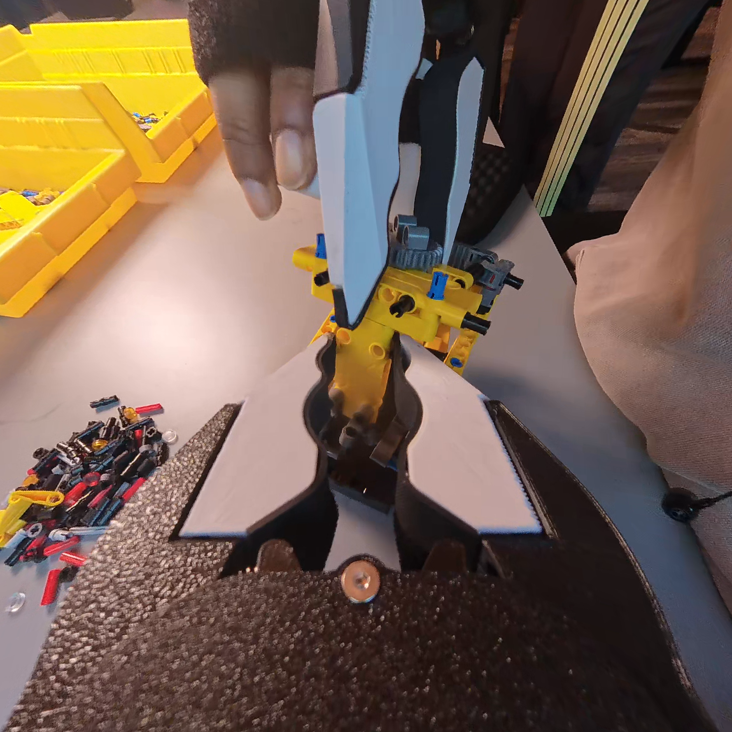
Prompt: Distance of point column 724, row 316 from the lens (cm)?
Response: 14.1 cm

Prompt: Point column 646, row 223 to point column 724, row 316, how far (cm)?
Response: 11.2 cm

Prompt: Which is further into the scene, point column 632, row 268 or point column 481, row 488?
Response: point column 632, row 268

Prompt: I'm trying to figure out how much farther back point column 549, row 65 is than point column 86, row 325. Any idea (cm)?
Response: 51.6 cm

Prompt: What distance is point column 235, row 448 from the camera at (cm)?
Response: 8.1 cm

